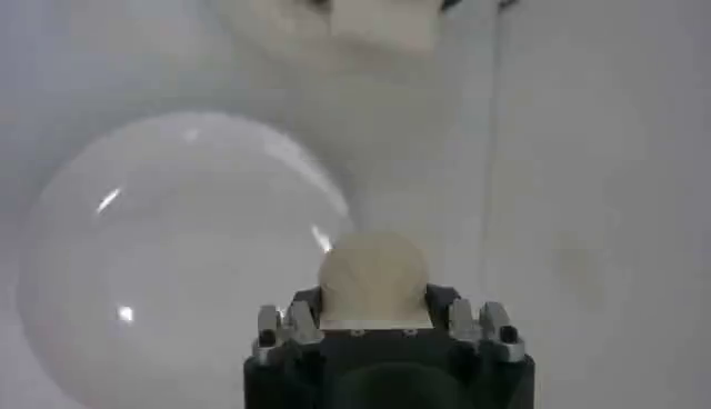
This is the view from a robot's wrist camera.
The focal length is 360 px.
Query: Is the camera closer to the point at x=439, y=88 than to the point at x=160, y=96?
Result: no
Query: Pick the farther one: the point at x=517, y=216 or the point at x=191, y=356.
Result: the point at x=517, y=216
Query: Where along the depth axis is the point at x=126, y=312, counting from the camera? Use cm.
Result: 34 cm
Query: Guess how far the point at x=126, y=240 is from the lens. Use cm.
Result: 34 cm
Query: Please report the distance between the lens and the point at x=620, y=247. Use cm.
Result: 36 cm
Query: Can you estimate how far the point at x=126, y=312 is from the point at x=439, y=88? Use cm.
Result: 45 cm
